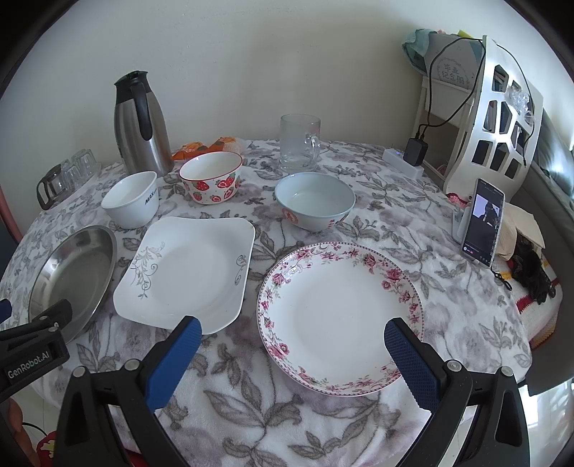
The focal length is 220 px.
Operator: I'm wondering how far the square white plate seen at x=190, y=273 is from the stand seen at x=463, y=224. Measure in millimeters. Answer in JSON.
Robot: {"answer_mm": 449}
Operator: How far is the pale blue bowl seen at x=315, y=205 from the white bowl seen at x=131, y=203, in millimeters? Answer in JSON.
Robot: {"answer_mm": 294}
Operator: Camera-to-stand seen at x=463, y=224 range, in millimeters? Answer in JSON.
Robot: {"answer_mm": 307}
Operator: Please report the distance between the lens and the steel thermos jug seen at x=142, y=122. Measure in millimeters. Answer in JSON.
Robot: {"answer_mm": 295}
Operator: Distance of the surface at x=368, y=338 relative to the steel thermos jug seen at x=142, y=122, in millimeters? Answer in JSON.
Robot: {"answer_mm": 508}
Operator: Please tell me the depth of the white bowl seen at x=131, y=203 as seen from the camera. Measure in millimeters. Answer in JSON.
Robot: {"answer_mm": 275}
